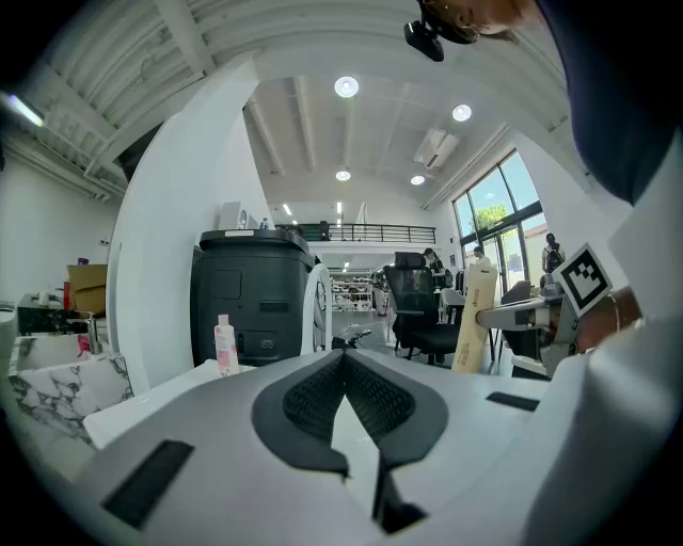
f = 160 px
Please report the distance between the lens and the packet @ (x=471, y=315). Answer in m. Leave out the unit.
0.2
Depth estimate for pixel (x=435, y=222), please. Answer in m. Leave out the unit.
6.1
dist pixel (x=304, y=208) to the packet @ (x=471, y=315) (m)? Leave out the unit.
6.9
